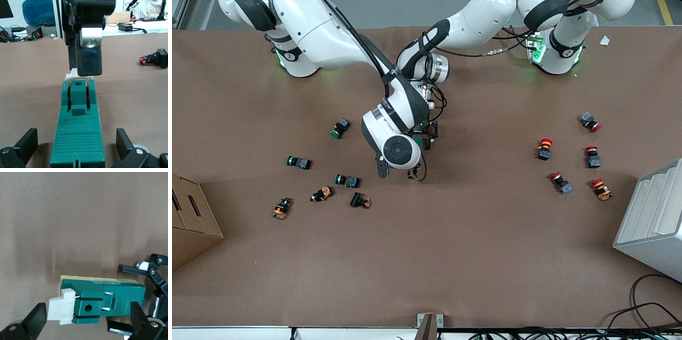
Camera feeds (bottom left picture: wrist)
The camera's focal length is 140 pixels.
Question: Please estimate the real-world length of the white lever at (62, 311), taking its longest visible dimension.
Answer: 3.8cm

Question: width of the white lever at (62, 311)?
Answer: 2.6cm

